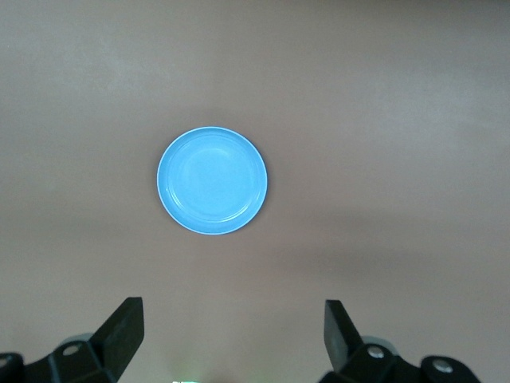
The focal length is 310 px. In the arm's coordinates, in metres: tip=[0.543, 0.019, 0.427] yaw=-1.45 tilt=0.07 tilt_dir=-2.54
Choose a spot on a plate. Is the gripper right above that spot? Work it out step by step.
Plate: at (211, 169)
Going straight down, the gripper lands at: (241, 184)
Error right in the image ≈ -0.054 m
Error up in the image ≈ 0.029 m
Image right, in the arm's axes = (cos(yaw), sin(yaw)) = (cos(-1.45), sin(-1.45)) = (0.121, -0.993)
Image up, in the arm's axes = (-sin(yaw), cos(yaw)) = (0.993, 0.121)
Move = error right · image right + error up · image up = -0.054 · (0.121, -0.993) + 0.029 · (0.993, 0.121) = (0.022, 0.057) m
New position = tip + move = (0.543, 0.019) + (0.022, 0.057) = (0.565, 0.076) m
Distance to move = √(0.022² + 0.057²) = 0.061 m
Lined up (within 0.02 m)? 0.061 ≥ 0.02, so no
